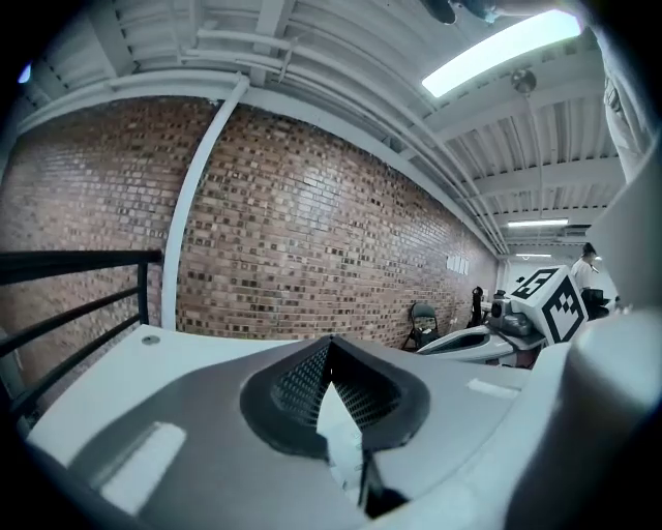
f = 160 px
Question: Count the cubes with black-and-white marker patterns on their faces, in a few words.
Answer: One cube

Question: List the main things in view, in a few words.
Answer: Brick wall, ceiling lights, pipes, black railing, chair, marker cube, person

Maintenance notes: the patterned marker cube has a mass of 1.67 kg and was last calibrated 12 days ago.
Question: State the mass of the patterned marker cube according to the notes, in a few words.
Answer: 1.67 kg

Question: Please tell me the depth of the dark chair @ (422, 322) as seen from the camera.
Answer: 7.0 feet

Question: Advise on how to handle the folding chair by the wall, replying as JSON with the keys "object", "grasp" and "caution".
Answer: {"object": "folding chair", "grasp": "hold the top of the backrest or the frame firmly", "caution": "keep fingers clear of the folding joints"}

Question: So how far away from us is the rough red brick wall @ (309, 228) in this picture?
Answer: 4.2 feet

